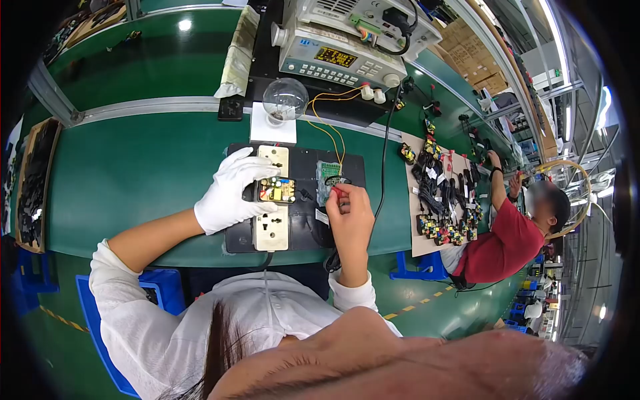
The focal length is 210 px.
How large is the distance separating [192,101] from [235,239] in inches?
11.41

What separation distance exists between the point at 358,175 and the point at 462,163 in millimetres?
614

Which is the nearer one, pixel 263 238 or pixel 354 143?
pixel 263 238

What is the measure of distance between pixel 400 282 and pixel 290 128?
160.9 centimetres

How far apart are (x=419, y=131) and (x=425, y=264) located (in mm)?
1355

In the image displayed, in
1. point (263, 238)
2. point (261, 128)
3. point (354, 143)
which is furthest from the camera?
point (354, 143)

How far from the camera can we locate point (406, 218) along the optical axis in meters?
0.509

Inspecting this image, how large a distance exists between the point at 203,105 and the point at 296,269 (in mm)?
445

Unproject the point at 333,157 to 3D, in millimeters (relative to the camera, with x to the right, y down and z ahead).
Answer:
(34, -101, 400)

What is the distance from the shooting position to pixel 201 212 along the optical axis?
0.268m

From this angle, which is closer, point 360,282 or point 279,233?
point 279,233

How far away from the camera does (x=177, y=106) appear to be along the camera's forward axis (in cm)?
30.2

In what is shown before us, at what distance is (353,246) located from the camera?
331mm

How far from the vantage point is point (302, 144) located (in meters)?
0.381

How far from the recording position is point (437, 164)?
58.0cm

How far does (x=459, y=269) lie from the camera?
934mm

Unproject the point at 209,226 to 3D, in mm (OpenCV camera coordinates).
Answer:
(-158, 28, 276)

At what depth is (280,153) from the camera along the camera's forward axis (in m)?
0.327

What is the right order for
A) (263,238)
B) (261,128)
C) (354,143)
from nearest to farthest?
(263,238) < (261,128) < (354,143)

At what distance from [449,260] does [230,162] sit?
1.238m

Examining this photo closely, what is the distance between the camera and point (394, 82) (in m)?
0.297

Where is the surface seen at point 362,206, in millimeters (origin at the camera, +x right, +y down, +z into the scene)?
(72, -3, 314)
